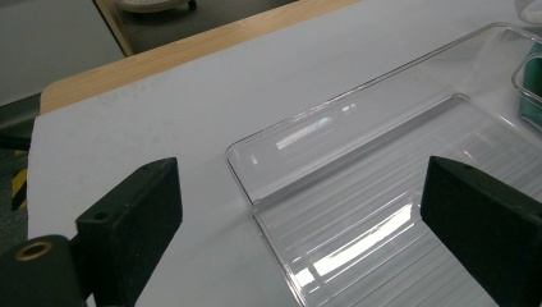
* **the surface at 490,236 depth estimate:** 7.0 centimeters
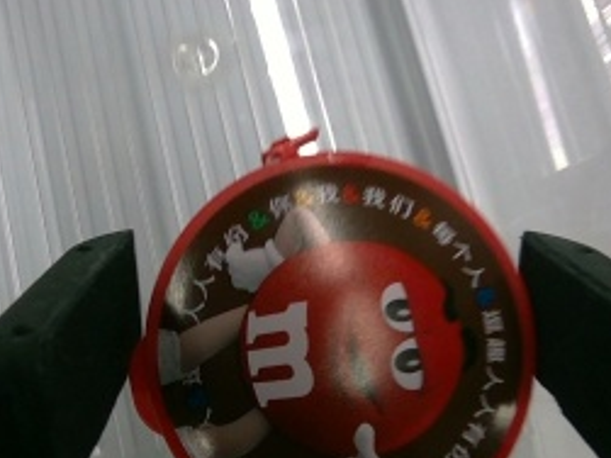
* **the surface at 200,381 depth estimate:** 8.1 centimeters
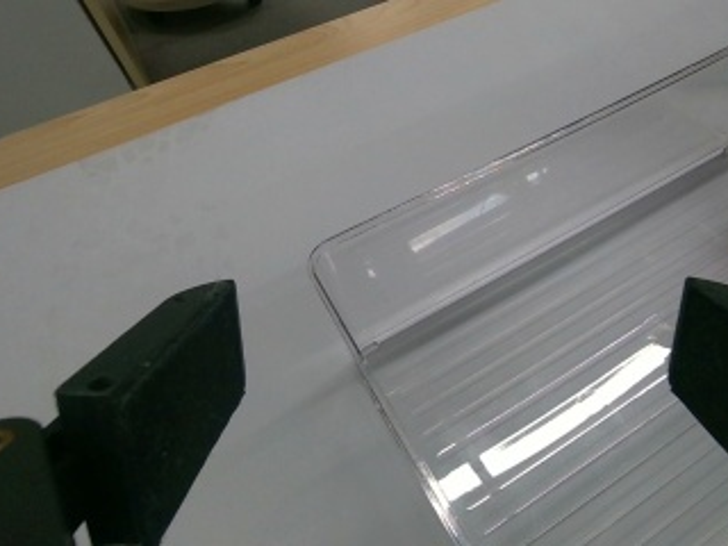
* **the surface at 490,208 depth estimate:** 26.7 centimeters
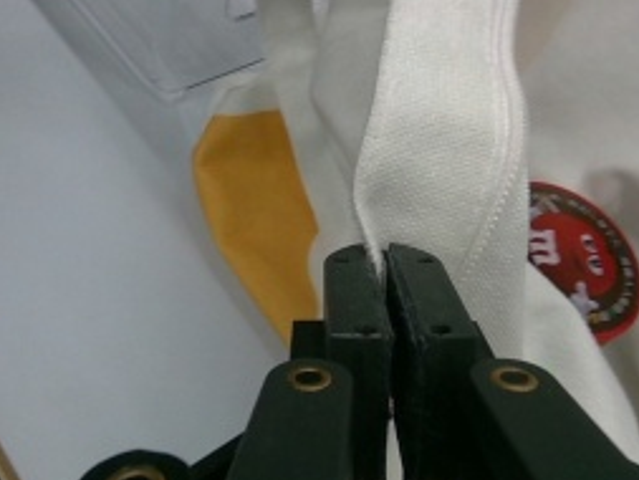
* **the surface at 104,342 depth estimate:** 21.0 centimeters
